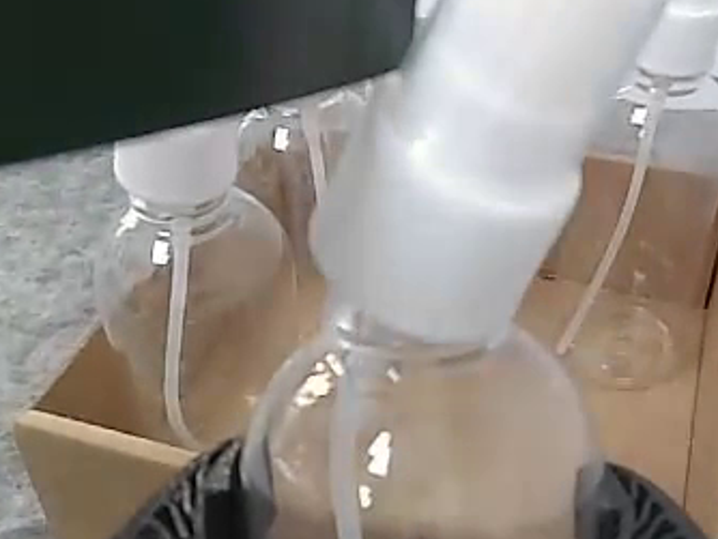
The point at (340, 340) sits 0.116 metres from the camera.
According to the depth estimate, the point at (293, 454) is 0.122 metres from the camera.
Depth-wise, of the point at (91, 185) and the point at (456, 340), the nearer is the point at (456, 340).
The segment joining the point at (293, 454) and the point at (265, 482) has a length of 0.006 metres.
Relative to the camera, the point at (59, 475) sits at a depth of 0.277 metres.
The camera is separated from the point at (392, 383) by 0.114 metres.
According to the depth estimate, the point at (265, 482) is 0.125 metres from the camera.
